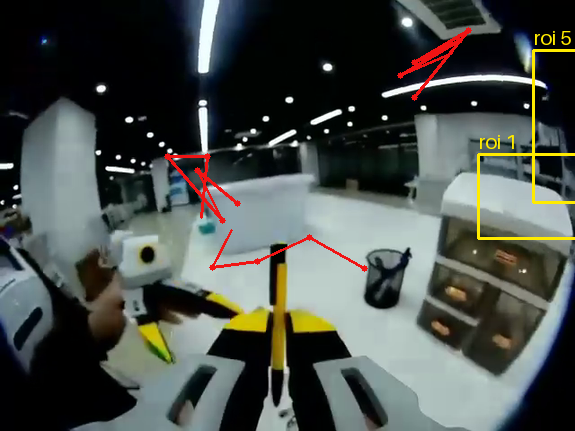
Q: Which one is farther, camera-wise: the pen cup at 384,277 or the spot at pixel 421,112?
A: spot at pixel 421,112
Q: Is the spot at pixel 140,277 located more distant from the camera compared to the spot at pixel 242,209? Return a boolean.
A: false
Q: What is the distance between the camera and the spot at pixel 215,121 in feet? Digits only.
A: 14.1
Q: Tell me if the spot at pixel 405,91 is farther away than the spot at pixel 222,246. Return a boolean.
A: true
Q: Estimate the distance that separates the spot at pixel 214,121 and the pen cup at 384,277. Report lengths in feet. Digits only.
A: 17.2
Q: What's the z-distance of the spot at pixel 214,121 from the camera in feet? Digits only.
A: 14.1
